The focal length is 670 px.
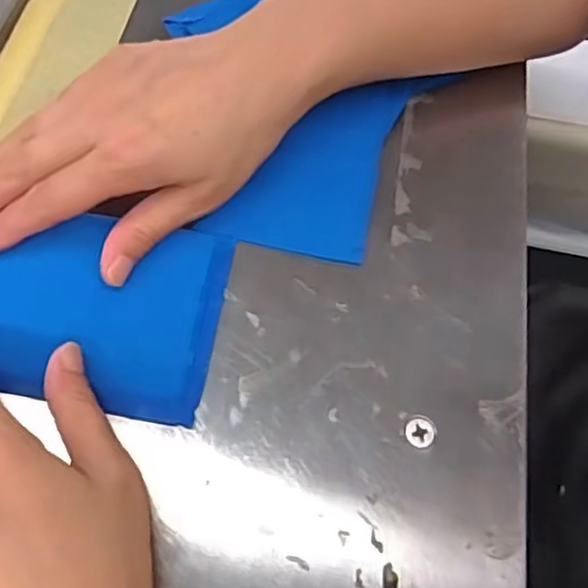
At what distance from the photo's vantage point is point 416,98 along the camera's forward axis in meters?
0.342

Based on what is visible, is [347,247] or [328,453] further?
[347,247]

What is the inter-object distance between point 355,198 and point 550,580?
0.958ft

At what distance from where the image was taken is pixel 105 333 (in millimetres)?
283

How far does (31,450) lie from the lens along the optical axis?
225 mm

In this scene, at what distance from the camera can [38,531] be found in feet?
0.698

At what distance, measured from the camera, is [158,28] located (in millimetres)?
354

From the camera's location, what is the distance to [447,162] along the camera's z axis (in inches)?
13.14

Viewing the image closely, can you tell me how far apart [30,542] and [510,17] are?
0.298 metres

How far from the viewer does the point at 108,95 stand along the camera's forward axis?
26.6 cm

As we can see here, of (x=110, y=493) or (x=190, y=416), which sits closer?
(x=110, y=493)

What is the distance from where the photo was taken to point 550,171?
52.8 centimetres

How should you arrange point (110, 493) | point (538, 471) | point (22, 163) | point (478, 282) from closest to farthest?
point (110, 493) → point (22, 163) → point (478, 282) → point (538, 471)

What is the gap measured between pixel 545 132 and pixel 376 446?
1.043 ft

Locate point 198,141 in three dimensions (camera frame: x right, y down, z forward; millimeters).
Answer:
(-39, -63, 267)

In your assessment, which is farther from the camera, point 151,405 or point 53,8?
point 53,8

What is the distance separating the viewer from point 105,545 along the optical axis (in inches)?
8.71

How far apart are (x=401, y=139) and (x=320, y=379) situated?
130mm

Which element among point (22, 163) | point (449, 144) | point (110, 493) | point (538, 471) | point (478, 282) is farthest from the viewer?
point (538, 471)

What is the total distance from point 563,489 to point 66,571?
0.349 metres

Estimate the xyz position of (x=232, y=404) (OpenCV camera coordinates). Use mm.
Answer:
(-25, 44, 280)

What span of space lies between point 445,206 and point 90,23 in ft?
0.711

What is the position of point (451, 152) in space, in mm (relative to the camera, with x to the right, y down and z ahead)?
(81, -73, 337)
